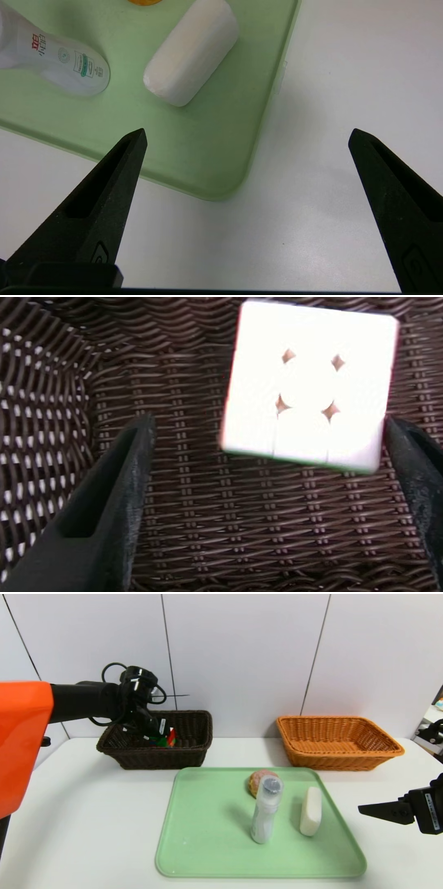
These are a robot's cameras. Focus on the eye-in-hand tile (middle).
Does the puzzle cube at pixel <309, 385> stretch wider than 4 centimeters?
Yes

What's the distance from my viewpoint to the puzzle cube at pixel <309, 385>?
14.1 centimeters

